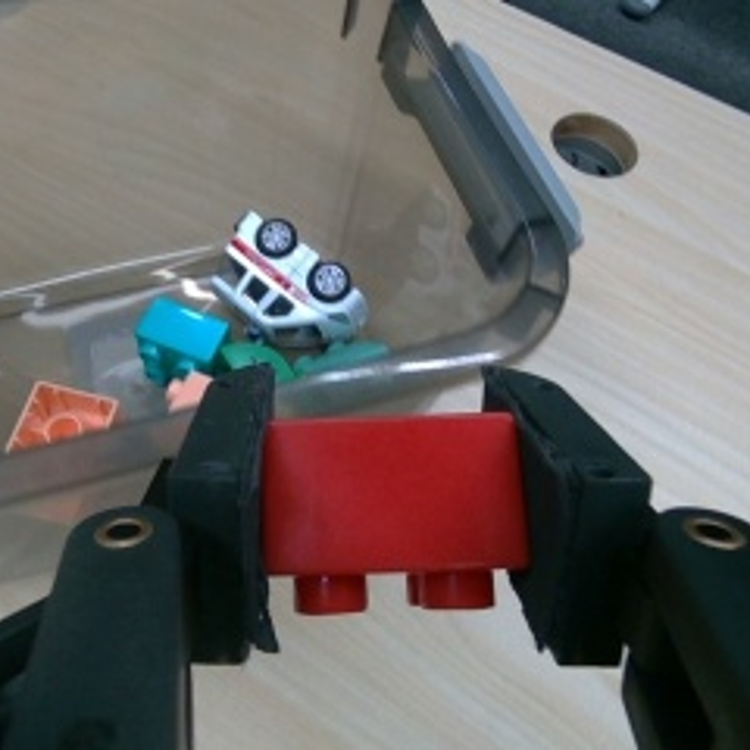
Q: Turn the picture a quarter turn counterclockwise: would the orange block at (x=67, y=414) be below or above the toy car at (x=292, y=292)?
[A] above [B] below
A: B
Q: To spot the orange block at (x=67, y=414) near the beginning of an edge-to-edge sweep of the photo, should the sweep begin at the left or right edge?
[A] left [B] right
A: A
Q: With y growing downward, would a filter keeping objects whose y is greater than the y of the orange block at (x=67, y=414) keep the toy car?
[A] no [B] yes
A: A
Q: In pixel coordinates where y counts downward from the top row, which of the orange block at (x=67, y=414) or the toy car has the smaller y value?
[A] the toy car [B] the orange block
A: A
